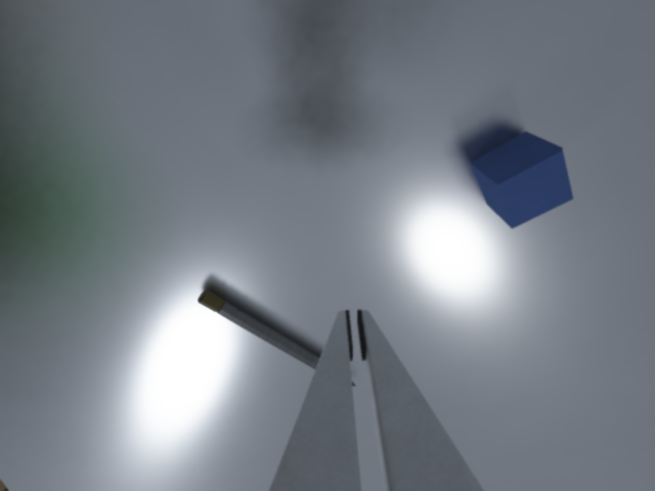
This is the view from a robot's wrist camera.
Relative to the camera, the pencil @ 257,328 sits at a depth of 18.9 cm.
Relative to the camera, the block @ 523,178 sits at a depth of 12.3 cm.
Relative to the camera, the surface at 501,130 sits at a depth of 13.7 cm.
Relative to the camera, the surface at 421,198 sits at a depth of 15.4 cm.
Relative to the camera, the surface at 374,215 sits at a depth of 15.8 cm.
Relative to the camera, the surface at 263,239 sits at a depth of 16.3 cm.
